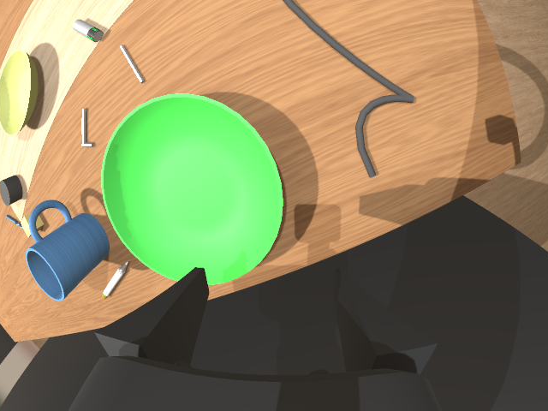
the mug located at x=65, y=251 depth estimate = 199 millimetres
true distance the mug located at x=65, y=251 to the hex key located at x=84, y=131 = 135 millimetres
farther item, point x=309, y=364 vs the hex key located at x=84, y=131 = point x=309, y=364
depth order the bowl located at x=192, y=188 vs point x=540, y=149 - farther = point x=540, y=149
